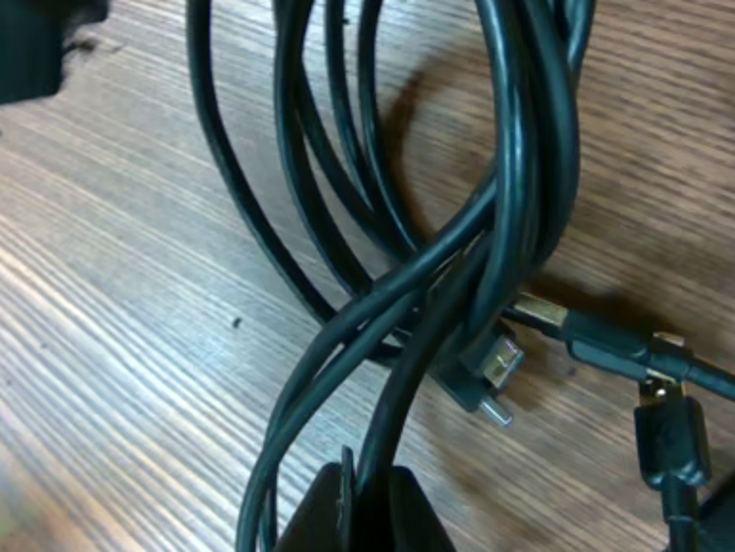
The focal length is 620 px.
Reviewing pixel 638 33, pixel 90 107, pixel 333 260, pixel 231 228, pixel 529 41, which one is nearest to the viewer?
pixel 529 41

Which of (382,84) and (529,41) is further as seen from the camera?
(382,84)

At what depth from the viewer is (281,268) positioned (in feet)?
0.673

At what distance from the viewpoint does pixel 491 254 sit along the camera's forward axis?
0.106m

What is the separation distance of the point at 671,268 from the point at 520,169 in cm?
8.5

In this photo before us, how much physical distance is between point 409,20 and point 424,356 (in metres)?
0.124

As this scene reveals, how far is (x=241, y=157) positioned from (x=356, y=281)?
0.233 feet

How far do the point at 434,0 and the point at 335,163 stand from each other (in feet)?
0.191

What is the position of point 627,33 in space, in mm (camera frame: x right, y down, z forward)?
(68, -64, 160)

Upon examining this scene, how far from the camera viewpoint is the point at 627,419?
0.169 m

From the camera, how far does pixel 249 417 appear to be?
237 mm

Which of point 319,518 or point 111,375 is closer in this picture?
point 319,518

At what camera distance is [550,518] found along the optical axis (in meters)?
0.182

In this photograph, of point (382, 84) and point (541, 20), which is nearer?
point (541, 20)

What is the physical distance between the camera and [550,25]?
94 millimetres

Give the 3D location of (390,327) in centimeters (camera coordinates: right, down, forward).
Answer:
(0.5, 1.1, 13.6)

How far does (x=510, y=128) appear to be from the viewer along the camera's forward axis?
96 millimetres

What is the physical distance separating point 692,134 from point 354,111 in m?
0.098

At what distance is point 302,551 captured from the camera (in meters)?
0.066

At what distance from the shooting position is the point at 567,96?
96 millimetres

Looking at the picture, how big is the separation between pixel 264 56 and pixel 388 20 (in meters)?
0.050

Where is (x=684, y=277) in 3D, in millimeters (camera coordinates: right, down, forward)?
(82, 0, 159)

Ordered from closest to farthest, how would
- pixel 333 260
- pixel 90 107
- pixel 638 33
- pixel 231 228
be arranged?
pixel 638 33
pixel 333 260
pixel 231 228
pixel 90 107
